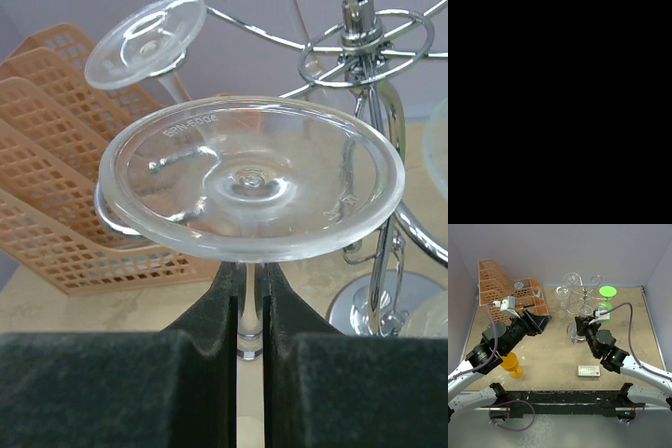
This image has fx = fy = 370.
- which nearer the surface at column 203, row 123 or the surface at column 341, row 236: the surface at column 341, row 236
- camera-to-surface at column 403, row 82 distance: 54.7 centimetres
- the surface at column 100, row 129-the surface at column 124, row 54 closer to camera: the surface at column 124, row 54
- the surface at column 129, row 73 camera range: 17.9 centimetres
